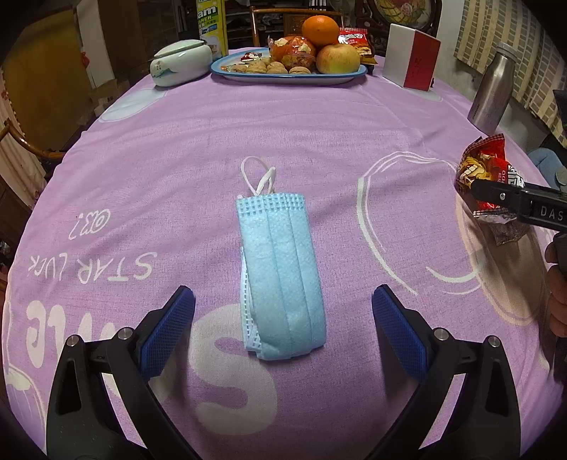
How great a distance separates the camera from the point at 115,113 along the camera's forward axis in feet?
0.909

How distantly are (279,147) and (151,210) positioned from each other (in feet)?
0.399

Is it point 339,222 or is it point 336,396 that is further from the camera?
point 339,222

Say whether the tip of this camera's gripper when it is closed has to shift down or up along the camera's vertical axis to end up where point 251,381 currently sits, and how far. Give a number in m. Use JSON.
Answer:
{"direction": "down", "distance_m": 0.041}

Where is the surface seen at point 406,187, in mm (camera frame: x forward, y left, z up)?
(158, -101, 32)

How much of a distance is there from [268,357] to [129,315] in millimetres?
89

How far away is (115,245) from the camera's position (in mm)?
127

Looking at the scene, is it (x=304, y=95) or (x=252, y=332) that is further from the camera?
(x=304, y=95)

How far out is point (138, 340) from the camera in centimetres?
6.0

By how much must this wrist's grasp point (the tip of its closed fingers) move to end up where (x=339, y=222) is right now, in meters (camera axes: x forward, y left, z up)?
(0.008, -0.037, 0.037)

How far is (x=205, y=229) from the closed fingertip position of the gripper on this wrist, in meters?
0.061

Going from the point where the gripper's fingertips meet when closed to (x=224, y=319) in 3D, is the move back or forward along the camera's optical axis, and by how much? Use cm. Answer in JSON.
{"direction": "back", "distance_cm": 2.7}

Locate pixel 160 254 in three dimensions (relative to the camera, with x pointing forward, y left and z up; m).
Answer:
(0.125, 0.080, -0.019)

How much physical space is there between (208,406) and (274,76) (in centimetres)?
36.1

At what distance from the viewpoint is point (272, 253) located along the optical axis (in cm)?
8.6

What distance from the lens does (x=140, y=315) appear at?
10.1 centimetres

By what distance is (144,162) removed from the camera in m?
0.181

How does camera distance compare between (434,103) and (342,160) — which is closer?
(342,160)

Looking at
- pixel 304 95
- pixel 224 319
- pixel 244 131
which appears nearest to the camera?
pixel 224 319

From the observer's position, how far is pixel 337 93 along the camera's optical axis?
271 mm

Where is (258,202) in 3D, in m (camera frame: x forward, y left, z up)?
(0.090, 0.011, 0.010)

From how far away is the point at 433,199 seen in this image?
0.153 metres

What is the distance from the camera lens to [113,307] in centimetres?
10.1

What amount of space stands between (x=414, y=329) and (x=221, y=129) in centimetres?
23.1

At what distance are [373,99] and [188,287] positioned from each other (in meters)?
0.332

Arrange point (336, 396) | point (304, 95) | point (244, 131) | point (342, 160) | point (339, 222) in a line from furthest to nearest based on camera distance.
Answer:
point (304, 95) → point (244, 131) → point (342, 160) → point (339, 222) → point (336, 396)
